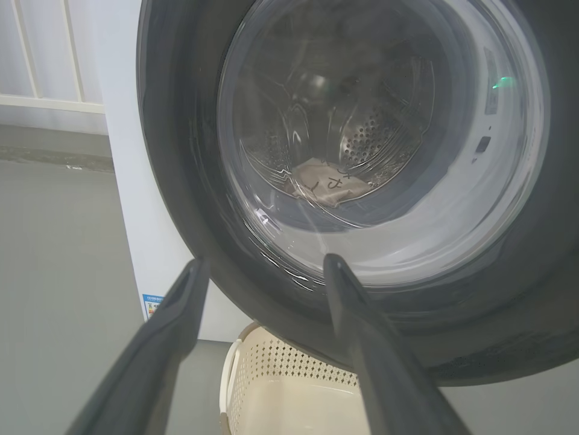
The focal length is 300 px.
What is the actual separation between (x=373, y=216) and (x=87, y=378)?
0.594m

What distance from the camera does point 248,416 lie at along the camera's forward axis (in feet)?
1.631

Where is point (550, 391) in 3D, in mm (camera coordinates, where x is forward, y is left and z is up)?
(623, -577, -384)

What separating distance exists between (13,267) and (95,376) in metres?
0.454

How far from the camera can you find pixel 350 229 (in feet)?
1.574

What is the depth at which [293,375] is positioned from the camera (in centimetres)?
56.7

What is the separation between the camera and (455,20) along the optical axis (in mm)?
339

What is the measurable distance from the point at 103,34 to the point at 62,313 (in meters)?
0.599

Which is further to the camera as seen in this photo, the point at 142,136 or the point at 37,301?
the point at 37,301

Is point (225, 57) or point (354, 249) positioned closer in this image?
point (225, 57)

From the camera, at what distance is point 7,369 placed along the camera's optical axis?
1.613ft

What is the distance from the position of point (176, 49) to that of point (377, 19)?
0.748 feet

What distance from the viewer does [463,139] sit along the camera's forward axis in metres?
0.413

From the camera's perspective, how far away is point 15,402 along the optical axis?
1.468ft

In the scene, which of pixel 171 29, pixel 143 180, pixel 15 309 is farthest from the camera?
pixel 15 309

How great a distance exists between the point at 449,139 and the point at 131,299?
722 mm

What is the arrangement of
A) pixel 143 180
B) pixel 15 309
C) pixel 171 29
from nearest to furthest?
pixel 171 29 < pixel 143 180 < pixel 15 309

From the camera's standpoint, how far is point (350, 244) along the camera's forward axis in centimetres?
48.4

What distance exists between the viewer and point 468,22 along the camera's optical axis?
1.104ft

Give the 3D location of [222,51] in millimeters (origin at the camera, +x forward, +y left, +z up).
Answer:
(337, 76, 190)

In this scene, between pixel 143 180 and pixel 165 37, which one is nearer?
pixel 165 37

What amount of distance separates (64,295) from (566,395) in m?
1.177

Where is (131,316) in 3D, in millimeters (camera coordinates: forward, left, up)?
(643, 362, -228)
